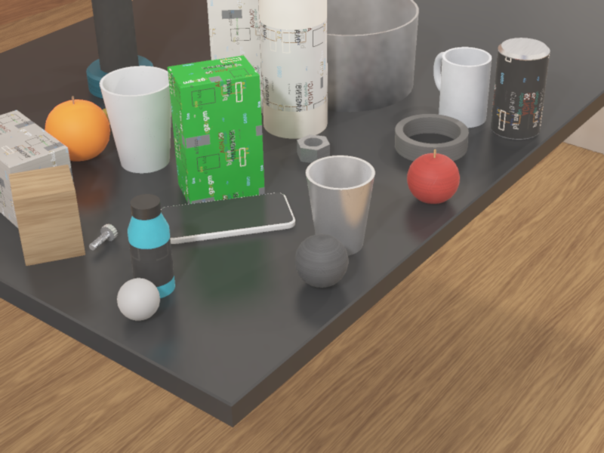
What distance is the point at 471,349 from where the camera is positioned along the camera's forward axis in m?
2.31

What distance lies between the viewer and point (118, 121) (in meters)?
1.25

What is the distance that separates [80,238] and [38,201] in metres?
0.07

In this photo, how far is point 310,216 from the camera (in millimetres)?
1196

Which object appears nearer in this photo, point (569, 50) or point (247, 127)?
point (247, 127)

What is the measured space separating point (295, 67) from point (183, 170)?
0.703 ft

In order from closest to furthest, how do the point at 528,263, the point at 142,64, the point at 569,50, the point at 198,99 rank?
1. the point at 198,99
2. the point at 142,64
3. the point at 569,50
4. the point at 528,263

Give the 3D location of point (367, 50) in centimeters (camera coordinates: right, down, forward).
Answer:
(8.9, -24.0, 137.8)

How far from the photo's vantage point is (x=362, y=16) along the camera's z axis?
154.9cm

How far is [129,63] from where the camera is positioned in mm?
1465

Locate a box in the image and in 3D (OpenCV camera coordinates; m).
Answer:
[217, 129], at (-0.098, -0.113, 1.172)

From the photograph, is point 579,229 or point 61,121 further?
point 579,229

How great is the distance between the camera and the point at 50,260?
1.12 metres

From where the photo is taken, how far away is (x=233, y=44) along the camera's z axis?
1.37 meters

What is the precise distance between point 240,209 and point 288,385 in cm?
108.7

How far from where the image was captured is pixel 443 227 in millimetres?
1174

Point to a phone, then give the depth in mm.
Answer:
(228,217), 1181 mm

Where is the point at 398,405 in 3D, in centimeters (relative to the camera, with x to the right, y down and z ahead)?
(20.6, 38.1, 215.9)

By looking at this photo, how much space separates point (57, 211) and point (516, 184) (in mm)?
2040
